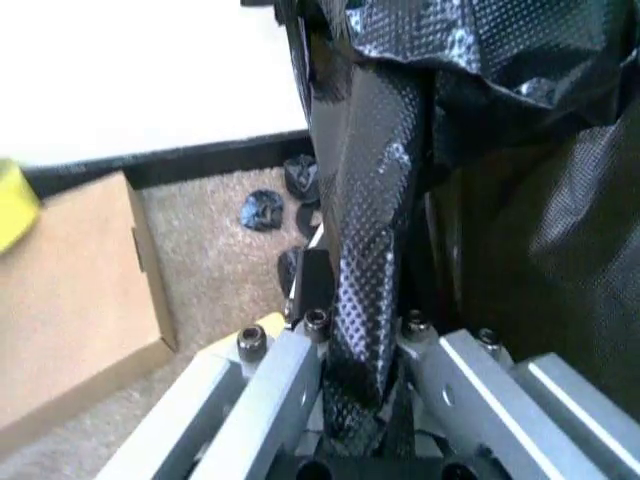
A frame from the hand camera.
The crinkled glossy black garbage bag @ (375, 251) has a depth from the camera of 86 mm.
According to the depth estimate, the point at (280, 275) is 439 mm from the camera.
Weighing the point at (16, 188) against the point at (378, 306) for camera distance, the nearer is the point at (378, 306).
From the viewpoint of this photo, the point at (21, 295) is 349 mm away.
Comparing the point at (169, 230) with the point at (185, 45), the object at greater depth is the point at (169, 230).
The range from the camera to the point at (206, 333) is 411 mm.
